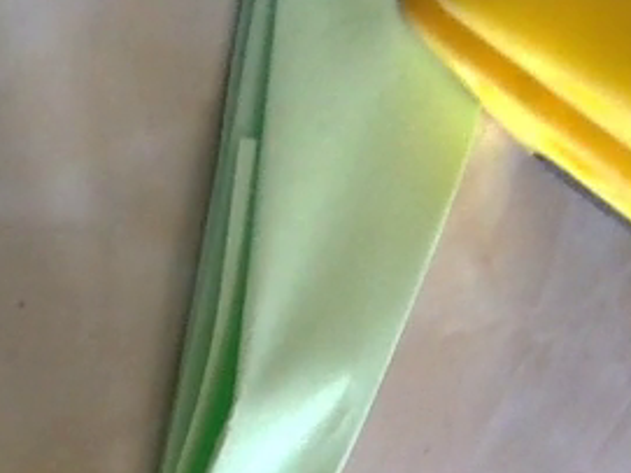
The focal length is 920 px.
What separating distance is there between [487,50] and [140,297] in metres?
0.037

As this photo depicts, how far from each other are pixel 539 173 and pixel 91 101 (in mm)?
78

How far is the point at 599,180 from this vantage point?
0.345ft

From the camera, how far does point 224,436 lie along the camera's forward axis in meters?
0.084

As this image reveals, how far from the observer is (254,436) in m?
0.088

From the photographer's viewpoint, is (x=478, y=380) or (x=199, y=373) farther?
(x=478, y=380)

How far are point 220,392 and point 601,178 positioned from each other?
0.048 meters

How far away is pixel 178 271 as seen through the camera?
7.7 cm

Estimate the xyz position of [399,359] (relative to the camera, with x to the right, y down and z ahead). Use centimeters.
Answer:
(1.0, 1.5, 11.1)

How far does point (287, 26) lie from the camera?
8.1 centimetres

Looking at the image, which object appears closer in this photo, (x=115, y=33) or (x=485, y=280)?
(x=115, y=33)

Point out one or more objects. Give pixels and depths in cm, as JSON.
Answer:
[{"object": "paper", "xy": [313, 255], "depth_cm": 9.1}]

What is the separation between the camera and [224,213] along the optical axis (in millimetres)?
79

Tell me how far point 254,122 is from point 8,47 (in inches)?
0.99

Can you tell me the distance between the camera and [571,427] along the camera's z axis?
0.546 feet

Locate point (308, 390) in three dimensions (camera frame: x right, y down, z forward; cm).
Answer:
(-0.1, 1.6, 9.4)

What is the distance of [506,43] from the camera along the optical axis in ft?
0.223

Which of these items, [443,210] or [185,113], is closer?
[185,113]
